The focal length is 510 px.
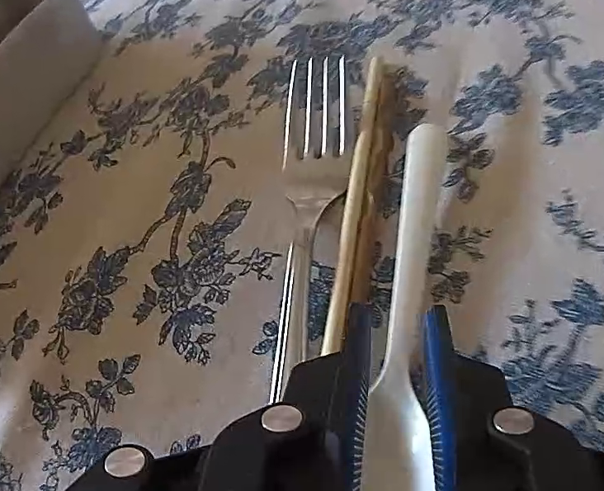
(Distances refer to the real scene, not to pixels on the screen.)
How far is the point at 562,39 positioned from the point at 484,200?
98 mm

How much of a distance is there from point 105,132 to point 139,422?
139 mm

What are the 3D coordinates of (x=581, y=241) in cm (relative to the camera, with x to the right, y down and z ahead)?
(9.0, 0.0, 14.8)

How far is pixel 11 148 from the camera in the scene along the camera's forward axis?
230 millimetres

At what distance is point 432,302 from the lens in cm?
15.1

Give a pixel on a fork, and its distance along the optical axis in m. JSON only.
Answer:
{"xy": [313, 153], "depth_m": 0.191}

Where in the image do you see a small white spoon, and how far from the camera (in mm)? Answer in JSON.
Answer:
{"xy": [392, 458], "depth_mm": 125}

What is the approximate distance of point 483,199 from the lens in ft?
0.539

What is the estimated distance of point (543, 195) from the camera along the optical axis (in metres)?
0.159

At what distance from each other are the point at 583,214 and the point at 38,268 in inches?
8.46

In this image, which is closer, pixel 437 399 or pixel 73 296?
pixel 437 399

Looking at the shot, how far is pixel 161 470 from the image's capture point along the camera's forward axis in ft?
0.255

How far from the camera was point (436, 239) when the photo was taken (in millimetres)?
161

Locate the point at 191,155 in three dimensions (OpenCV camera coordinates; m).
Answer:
(-0.047, -0.036, 0.207)

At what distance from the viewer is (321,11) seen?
0.236 metres

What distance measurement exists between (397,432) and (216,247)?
90 mm

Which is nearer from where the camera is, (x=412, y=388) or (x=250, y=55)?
(x=412, y=388)

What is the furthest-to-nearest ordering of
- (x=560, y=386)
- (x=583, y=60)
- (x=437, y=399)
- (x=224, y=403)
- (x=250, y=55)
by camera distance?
(x=250, y=55) → (x=583, y=60) → (x=224, y=403) → (x=560, y=386) → (x=437, y=399)

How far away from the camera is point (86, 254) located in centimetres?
19.5
